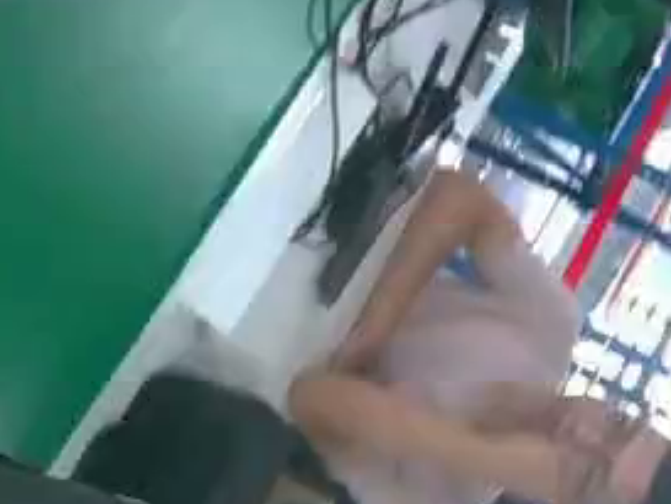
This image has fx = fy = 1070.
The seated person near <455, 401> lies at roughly 1.52 metres from the camera.
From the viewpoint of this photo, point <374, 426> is 1.41 metres away.
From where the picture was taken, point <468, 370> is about 1.53 metres away.
